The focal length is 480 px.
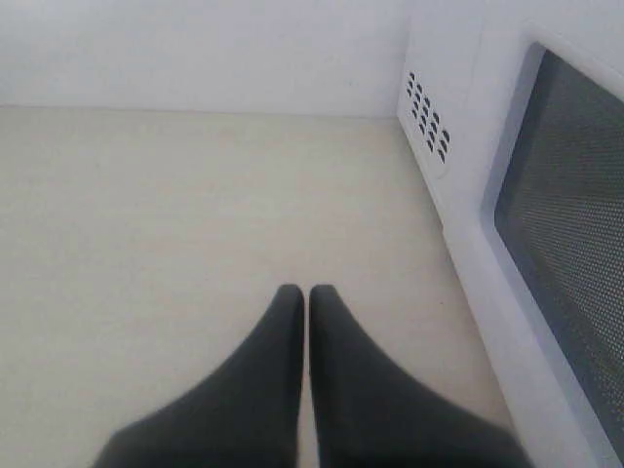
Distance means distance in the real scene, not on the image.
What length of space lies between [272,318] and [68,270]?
379mm

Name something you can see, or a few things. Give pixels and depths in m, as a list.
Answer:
- door (570,224): 0.262 m

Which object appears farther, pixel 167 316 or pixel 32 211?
pixel 32 211

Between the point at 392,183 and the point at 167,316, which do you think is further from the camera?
the point at 392,183

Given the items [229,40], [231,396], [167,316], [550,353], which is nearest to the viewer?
[231,396]

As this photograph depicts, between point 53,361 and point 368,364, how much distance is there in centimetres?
33.4

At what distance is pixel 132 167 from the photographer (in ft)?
1.85

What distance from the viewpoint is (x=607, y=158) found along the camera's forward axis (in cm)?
23.1

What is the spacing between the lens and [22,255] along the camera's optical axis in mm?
431

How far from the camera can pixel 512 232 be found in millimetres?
330

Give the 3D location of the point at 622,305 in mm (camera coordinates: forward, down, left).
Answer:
(222, 43, -143)

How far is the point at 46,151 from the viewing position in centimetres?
58.8

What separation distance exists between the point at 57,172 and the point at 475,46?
1.505 ft

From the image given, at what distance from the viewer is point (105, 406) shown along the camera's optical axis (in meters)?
0.31

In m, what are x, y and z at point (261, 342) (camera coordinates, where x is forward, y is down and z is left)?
(0.085, 0.023, 0.009)

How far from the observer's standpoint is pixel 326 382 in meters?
0.07

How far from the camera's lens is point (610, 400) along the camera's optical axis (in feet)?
0.75

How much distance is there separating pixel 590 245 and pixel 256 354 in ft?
0.73
